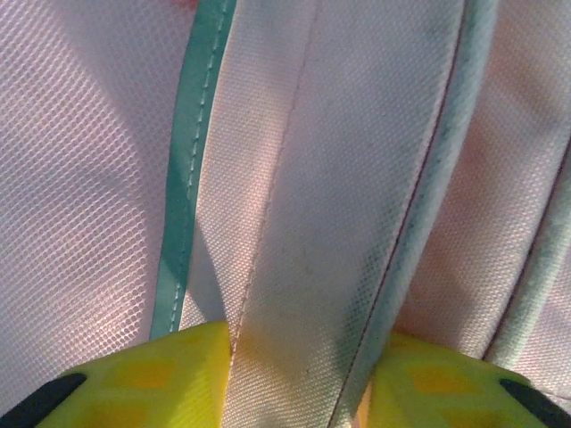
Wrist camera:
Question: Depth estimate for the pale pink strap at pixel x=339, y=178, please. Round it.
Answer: 8 centimeters

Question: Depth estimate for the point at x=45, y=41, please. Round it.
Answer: 9 centimeters

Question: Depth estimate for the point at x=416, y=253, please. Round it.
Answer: 7 centimeters

